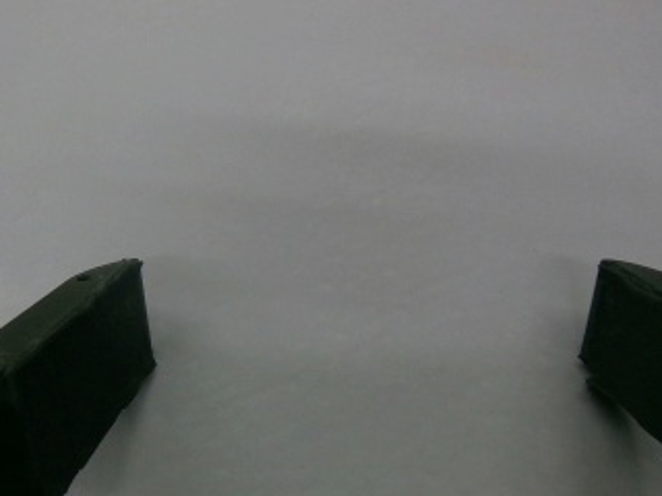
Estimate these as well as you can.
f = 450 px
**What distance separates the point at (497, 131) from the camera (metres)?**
0.138 metres

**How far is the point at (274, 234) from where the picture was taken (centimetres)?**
12.2 centimetres

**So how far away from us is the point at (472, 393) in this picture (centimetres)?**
10.5 centimetres

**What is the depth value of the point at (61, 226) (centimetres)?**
12.2 centimetres

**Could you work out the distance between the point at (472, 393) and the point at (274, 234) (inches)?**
2.5 inches

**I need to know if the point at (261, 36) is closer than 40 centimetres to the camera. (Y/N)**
Y

